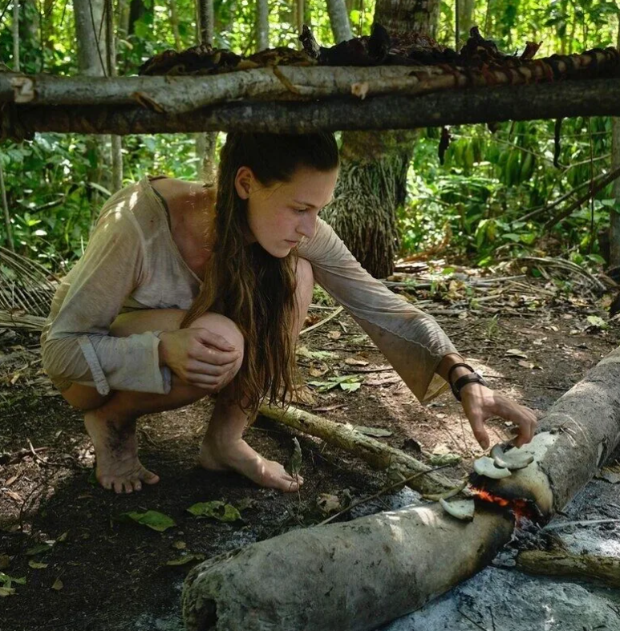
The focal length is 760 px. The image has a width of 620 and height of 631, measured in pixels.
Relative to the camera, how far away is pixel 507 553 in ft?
6.62

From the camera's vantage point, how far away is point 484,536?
1.90 metres

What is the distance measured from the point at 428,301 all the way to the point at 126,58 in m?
4.12

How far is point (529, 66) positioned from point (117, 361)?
126 cm

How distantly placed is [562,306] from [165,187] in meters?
2.92

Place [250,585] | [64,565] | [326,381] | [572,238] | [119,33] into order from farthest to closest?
[119,33] > [572,238] > [326,381] > [64,565] > [250,585]

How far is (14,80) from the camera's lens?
4.69 ft

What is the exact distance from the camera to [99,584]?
1.90 metres

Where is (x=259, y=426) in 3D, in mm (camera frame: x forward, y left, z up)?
(2836, 189, -417)

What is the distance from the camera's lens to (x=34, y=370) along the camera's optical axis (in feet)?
10.8

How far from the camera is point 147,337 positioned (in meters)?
2.06

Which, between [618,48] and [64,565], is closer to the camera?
[618,48]

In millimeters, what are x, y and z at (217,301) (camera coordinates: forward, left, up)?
(2178, 265, 39)

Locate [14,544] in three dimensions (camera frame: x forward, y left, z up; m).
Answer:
(2.07, 0.81, -0.63)

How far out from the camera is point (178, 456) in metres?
2.61

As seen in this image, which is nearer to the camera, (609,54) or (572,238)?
(609,54)

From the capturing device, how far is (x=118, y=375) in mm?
2066

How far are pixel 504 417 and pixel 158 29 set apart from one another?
8.37 meters

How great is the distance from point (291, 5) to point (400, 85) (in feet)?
27.3

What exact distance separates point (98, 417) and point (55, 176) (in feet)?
12.0

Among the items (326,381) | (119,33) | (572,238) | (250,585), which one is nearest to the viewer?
(250,585)

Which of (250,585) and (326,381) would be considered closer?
(250,585)

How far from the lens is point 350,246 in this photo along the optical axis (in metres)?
4.62
